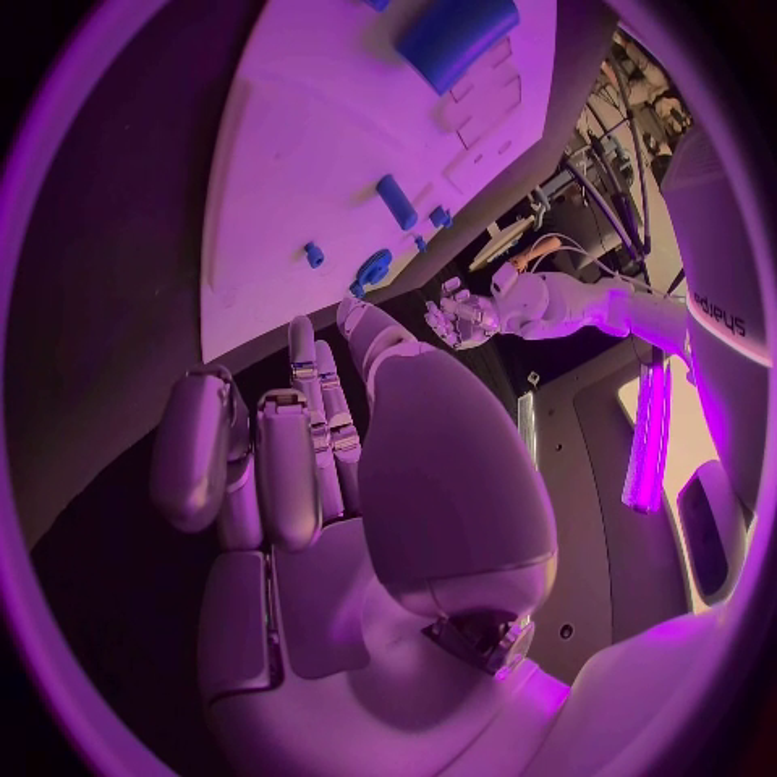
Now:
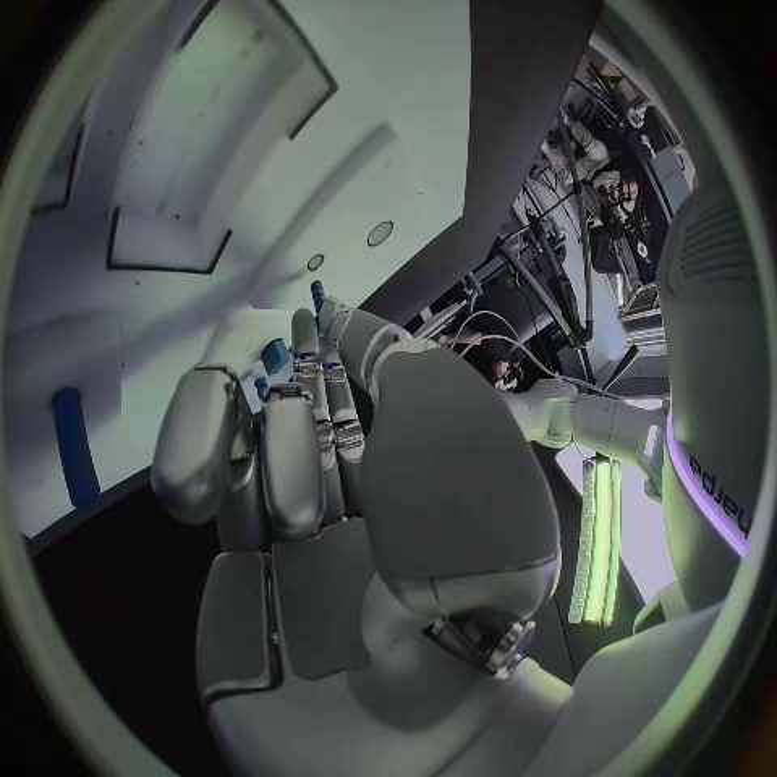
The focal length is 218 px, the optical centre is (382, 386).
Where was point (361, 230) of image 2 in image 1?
[498, 145]
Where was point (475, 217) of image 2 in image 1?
[549, 135]
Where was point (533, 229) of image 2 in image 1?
[594, 148]
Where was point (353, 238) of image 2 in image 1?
[494, 149]
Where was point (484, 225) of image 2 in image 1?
[555, 141]
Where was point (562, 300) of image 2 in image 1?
[624, 215]
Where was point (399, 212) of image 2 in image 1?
[513, 137]
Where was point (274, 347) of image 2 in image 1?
[440, 208]
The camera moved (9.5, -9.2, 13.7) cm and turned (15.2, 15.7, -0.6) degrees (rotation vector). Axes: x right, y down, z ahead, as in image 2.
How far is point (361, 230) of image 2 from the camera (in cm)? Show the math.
Match in image 1: (498, 145)
Lens distortion: too large to triangulate
Depth ≈ 12.8 cm
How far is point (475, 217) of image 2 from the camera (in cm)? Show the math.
Match in image 1: (549, 135)
Lens distortion: too large to triangulate
Depth ≈ 24.3 cm
